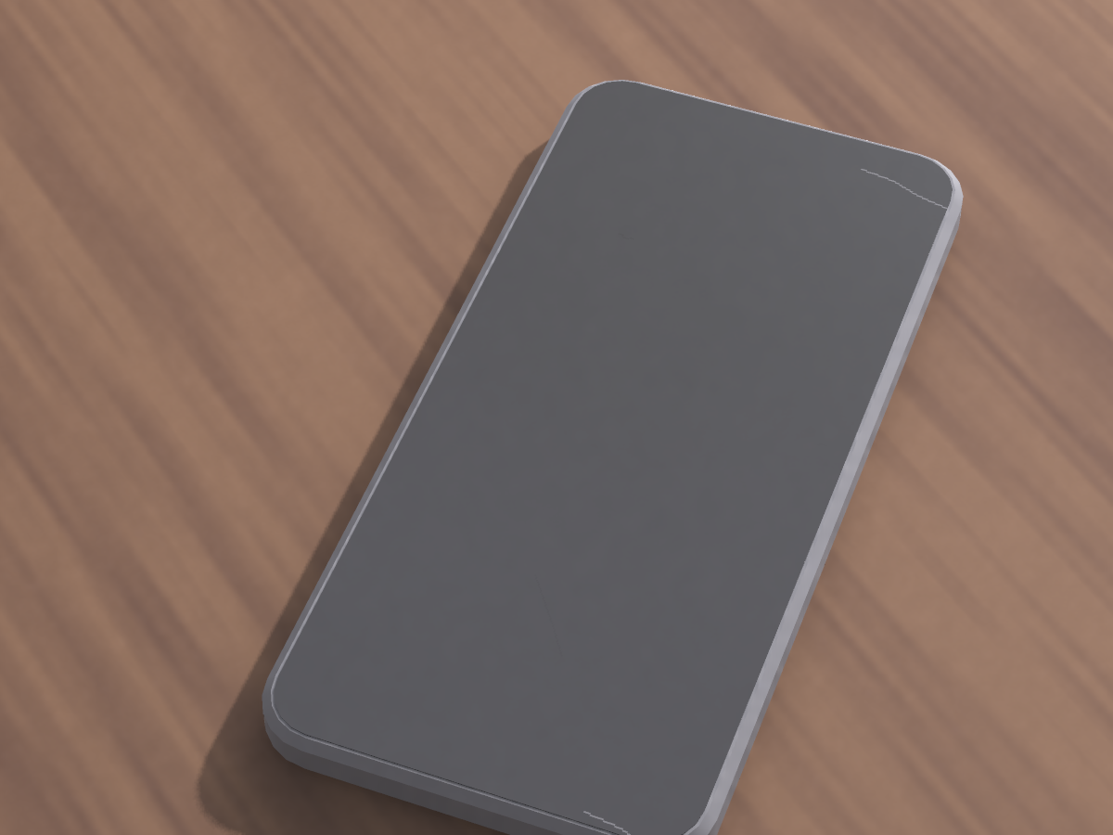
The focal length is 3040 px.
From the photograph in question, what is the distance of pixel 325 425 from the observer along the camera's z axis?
20.16 inches

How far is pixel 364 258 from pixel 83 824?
0.121m

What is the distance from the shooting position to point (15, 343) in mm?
524

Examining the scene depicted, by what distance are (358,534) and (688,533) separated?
5.3cm

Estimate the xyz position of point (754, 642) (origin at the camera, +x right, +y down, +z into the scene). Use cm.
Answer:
(3.1, 3.5, 47.3)

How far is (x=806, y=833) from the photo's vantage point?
461 millimetres

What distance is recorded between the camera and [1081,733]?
47.2 cm

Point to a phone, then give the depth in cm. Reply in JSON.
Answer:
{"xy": [620, 473], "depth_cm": 49.4}

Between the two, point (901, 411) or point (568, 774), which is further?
point (901, 411)

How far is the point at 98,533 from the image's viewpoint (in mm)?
499

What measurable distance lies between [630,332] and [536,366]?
0.017 metres

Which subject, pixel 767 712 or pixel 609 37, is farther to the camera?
pixel 609 37

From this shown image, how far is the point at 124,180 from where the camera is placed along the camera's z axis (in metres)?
0.548

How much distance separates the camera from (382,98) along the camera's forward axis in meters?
0.560

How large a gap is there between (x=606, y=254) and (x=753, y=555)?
6.8 cm

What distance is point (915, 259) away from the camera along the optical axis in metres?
0.523

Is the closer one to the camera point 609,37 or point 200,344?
point 200,344

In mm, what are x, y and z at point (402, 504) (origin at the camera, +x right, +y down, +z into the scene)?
(-25, 14, 491)
